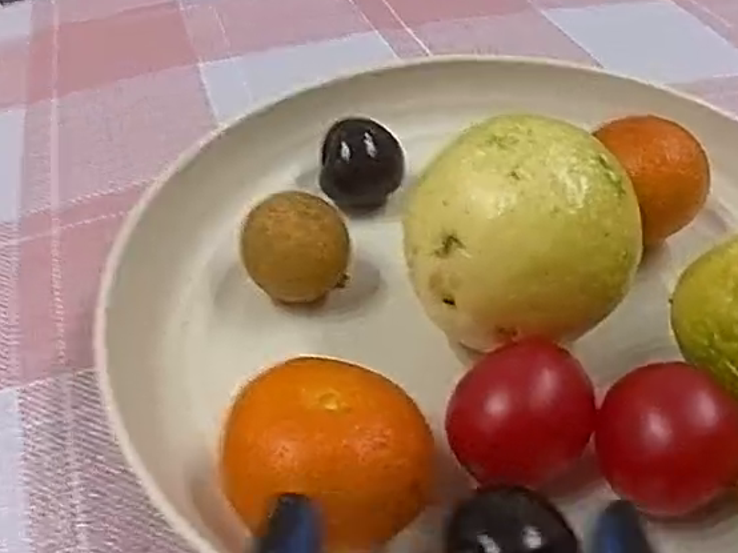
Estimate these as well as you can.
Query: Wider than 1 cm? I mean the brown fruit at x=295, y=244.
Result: yes
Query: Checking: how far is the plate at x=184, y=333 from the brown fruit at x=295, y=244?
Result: 3.4 cm
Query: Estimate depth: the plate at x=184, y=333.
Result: 18.9 cm
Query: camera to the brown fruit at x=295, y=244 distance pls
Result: 19.0 cm
